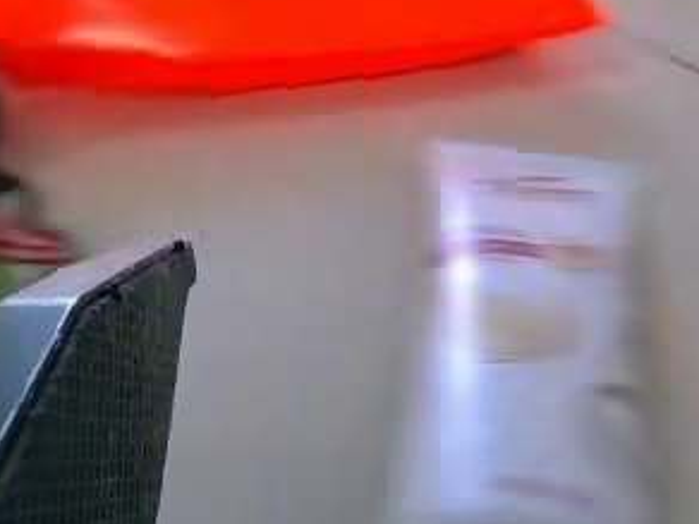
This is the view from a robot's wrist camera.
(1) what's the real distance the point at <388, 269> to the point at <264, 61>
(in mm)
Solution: 87
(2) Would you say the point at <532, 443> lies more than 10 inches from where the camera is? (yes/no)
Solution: no
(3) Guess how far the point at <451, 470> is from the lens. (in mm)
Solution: 160
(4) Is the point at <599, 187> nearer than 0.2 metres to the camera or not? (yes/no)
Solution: no
